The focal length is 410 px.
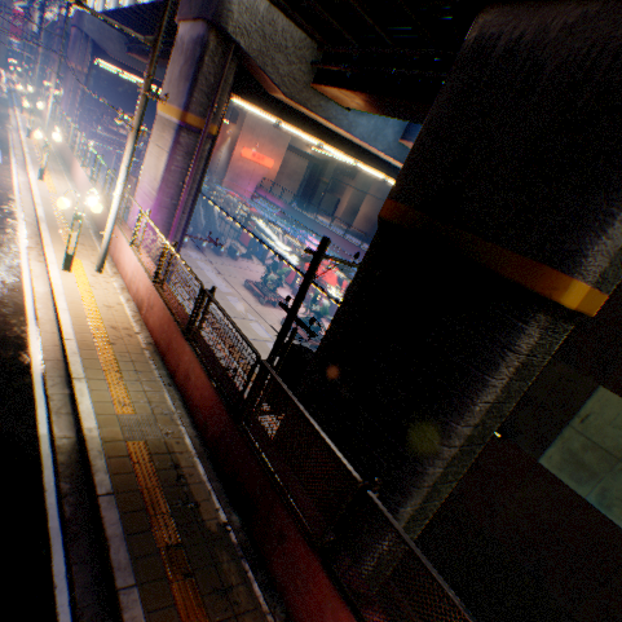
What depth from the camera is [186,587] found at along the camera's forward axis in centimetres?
482

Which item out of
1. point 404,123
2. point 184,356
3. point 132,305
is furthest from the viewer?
point 404,123

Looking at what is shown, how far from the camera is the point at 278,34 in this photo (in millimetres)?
14747

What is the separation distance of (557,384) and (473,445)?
28.9 feet

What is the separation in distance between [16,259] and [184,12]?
11017mm

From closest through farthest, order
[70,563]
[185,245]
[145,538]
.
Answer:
[70,563]
[145,538]
[185,245]

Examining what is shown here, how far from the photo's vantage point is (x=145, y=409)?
24.4 ft

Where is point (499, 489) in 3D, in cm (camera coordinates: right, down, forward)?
(631, 605, 1418)

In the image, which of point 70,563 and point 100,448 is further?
point 100,448

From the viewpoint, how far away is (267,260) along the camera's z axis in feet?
156

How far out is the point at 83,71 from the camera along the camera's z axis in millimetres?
37559

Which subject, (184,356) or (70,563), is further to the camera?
(184,356)

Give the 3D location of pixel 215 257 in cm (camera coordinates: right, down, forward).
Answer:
(-990, -534, 4181)

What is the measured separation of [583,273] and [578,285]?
0.15 metres

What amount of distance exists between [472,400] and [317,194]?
182ft

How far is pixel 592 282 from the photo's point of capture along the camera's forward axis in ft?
17.4

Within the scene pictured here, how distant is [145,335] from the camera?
9.83 metres

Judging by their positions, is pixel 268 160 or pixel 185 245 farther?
pixel 268 160

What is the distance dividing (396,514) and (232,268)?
1447 inches

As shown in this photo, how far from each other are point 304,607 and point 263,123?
50.5 metres

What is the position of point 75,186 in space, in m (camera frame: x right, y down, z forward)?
(-11.43, -5.98, 19.53)

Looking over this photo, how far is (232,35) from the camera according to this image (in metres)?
14.0

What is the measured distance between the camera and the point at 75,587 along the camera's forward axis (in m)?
4.43
